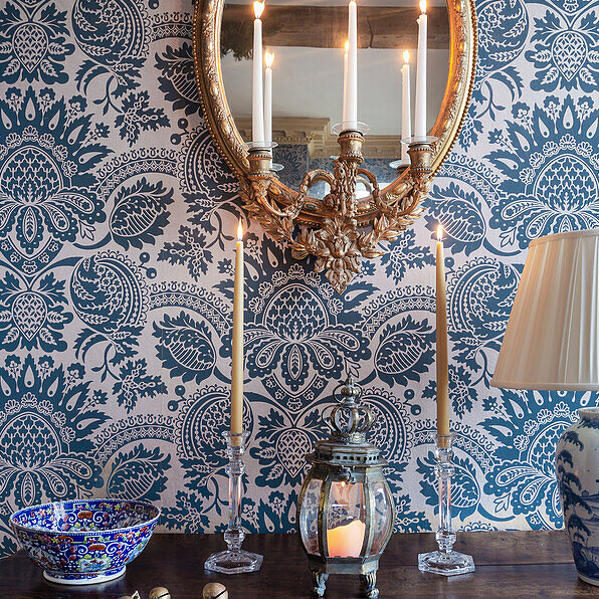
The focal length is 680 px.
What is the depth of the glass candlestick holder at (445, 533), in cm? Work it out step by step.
Opposite edges: (437, 435), (460, 574)
True span ≈ 27.4 cm
Span in the image = sqrt((460 - 437)^2 + (574 - 435)^2) = 141 px
Distance = focal length * true span / span in the image = 680 * 27.4 / 141 = 132.1 cm
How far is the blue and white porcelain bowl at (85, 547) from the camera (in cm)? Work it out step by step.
Opposite edges: (9, 523), (159, 518)
True span ≈ 26.2 cm
Span in the image = sqrt((159 - 9)^2 + (523 - 518)^2) = 150 px
Distance = focal length * true span / span in the image = 680 * 26.2 / 150 = 118.8 cm
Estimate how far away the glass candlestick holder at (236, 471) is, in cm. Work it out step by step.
Opposite edges: (243, 433), (219, 572)
True span ≈ 27.4 cm
Span in the image = sqrt((243 - 219)^2 + (572 - 433)^2) = 141 px
Distance = focal length * true span / span in the image = 680 * 27.4 / 141 = 132.1 cm
